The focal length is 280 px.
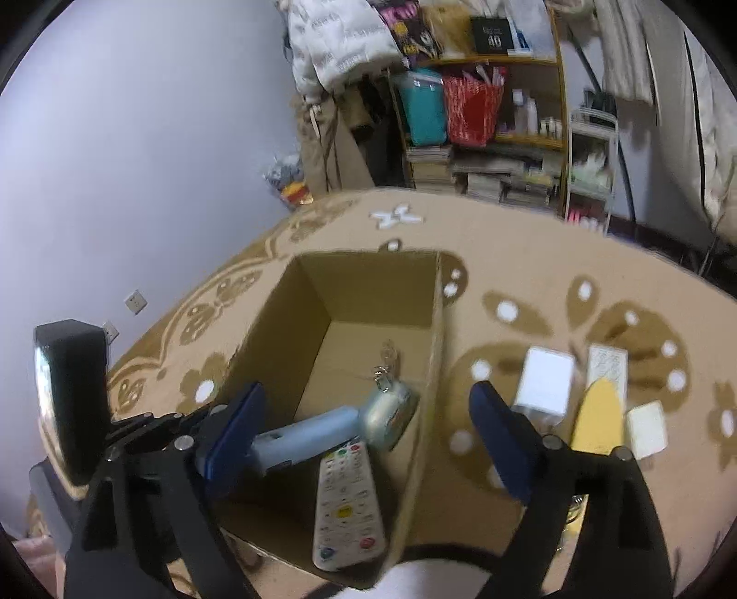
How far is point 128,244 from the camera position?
84.5cm

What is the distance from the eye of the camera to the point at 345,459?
202 millimetres

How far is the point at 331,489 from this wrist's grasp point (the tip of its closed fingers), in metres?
0.100

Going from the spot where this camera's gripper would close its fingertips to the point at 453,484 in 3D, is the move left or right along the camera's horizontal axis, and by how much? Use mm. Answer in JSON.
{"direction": "right", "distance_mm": 70}

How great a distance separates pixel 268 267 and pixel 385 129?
1019mm

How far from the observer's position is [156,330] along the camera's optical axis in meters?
0.461

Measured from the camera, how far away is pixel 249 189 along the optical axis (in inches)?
46.34

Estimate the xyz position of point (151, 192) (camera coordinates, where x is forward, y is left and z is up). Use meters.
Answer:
(0.851, 0.886, 0.468)

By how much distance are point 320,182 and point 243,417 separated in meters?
1.253

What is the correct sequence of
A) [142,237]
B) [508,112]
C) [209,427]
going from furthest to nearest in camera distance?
[142,237] > [508,112] > [209,427]

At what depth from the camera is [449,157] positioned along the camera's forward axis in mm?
997

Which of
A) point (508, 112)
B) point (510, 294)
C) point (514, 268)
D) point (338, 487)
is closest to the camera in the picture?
point (338, 487)

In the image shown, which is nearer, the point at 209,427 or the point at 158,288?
the point at 209,427

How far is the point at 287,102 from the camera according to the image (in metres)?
1.112

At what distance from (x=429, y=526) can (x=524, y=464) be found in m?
0.173

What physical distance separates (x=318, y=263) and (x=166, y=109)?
1.200 m

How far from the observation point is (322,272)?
0.279 m

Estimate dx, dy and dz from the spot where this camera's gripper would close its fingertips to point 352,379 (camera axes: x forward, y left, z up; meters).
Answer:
(0.154, 0.016, -0.037)

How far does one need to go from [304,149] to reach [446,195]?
34.12 inches

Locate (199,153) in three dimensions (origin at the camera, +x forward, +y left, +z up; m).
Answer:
(0.940, 0.721, 0.660)

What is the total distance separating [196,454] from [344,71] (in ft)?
3.138

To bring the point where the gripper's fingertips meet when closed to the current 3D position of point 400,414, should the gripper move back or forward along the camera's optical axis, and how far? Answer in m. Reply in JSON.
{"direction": "forward", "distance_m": 0.091}

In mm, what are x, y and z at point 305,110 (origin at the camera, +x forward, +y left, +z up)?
(971, 258, 824)

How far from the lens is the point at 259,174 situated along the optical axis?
118.2 cm

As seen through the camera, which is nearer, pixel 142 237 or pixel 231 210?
pixel 142 237

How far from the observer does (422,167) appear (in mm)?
1074
